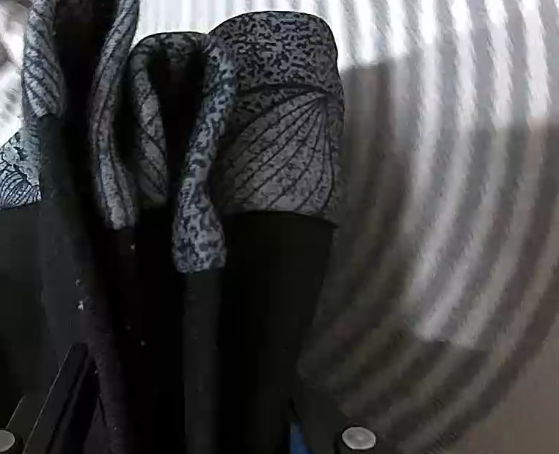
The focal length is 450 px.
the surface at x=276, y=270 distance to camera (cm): 9
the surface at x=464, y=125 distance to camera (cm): 15
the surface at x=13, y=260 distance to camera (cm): 17
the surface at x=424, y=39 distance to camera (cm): 16
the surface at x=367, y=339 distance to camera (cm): 18
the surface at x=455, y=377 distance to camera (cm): 16
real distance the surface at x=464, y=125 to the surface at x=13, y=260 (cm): 19
